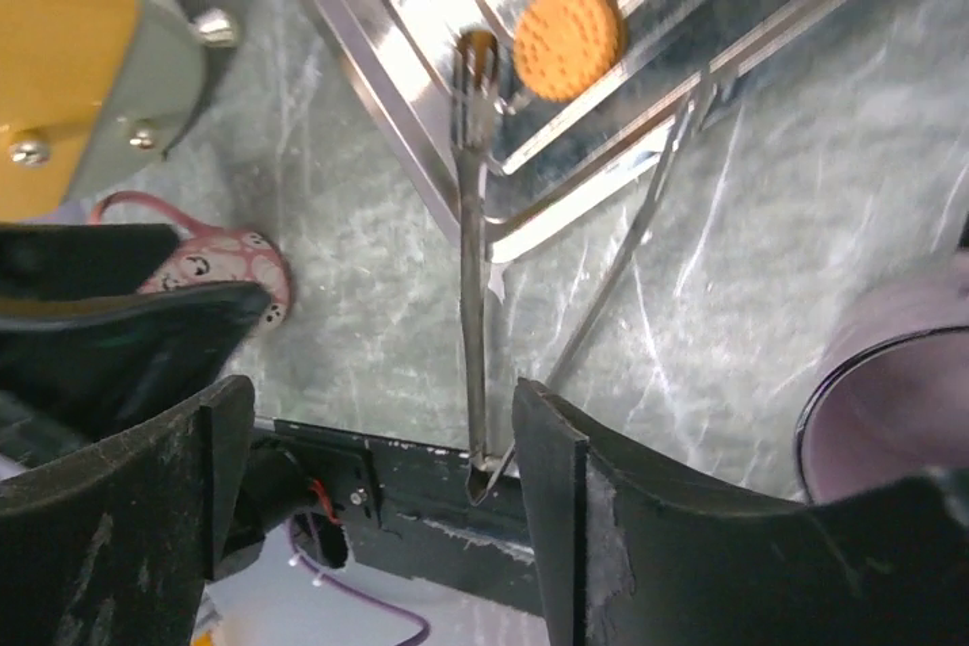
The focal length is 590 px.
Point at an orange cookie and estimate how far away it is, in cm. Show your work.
Position in the image: (572, 30)
Opposite edges: (514, 50), (621, 50)
Apparent size = 621 - 514 = 107 px
Physical size ~ 5.0 cm
Depth = focal length * physical size / apparent size = 590 * 5.0 / 107 = 27.6 cm
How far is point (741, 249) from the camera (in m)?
0.259
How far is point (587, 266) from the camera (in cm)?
30.5
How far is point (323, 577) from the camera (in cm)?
55.6
